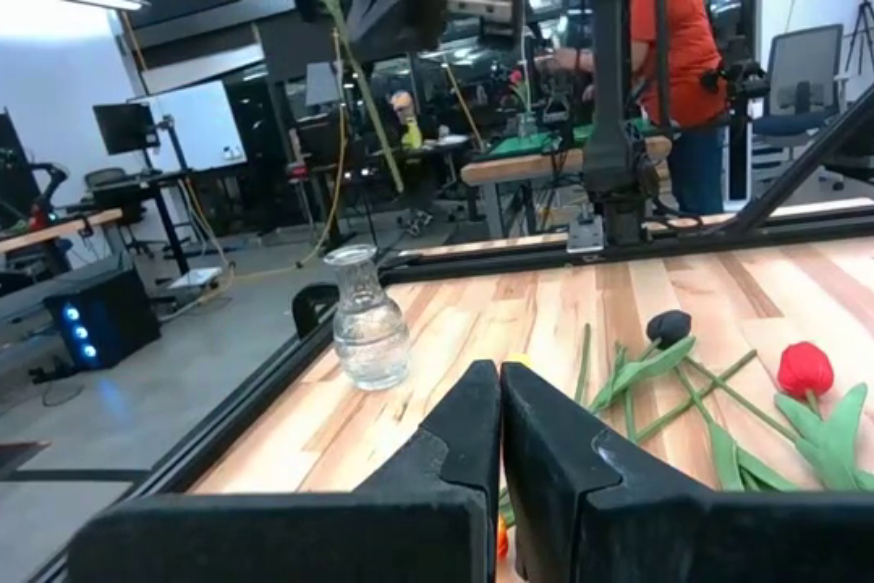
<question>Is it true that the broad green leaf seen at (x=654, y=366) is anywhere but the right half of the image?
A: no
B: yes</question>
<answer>A</answer>
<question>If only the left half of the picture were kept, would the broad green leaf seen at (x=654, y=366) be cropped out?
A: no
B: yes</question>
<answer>B</answer>
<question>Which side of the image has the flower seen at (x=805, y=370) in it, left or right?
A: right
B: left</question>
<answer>A</answer>
